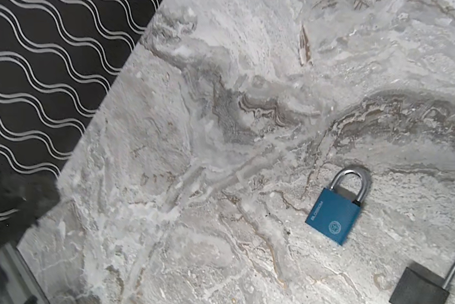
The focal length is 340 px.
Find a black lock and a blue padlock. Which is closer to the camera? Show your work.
Black lock: at (420, 294), depth: about 24.0 cm
Blue padlock: at (332, 216), depth: about 28.5 cm
Compare the depths: 24.0 < 28.5
Closer: black lock
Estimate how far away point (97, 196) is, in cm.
45.9
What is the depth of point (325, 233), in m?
0.28
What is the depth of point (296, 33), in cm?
38.5
